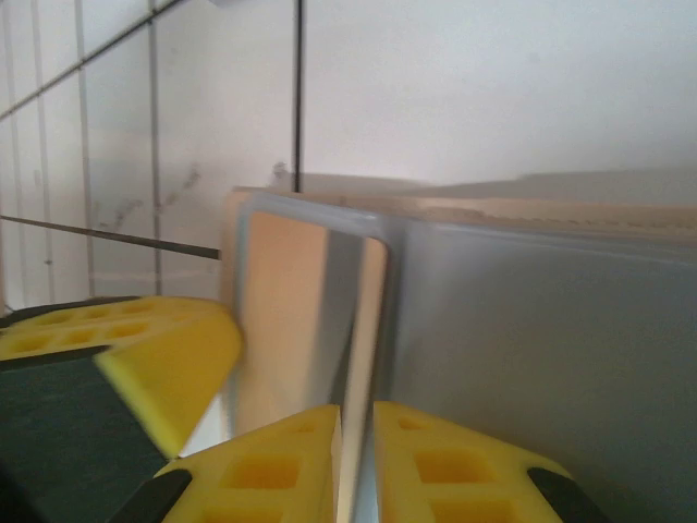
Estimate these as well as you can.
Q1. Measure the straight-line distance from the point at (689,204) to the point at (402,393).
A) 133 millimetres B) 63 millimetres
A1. B

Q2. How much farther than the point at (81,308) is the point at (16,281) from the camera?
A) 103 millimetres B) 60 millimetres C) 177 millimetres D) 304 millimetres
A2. D

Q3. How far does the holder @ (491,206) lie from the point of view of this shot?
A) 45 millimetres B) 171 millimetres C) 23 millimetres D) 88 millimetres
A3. D

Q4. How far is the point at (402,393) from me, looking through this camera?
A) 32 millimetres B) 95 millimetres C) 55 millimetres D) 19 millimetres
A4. B

